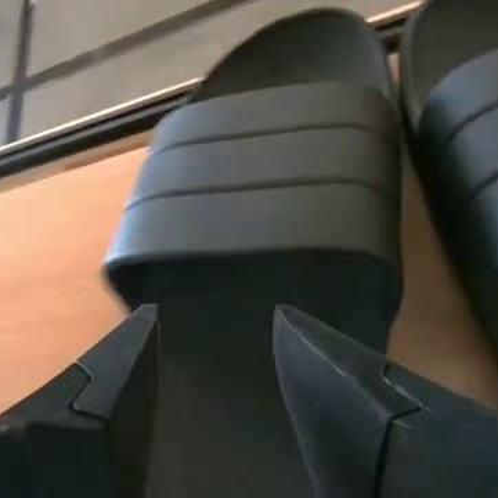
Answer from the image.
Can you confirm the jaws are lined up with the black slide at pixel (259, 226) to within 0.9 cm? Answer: No.
